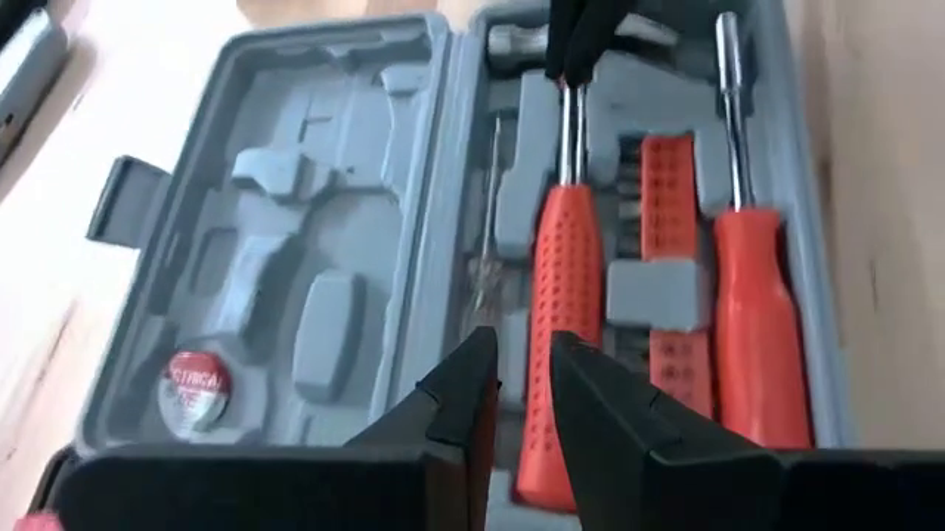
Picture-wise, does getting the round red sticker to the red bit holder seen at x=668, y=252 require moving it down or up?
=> up
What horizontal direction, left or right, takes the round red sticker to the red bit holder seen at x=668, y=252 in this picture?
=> right
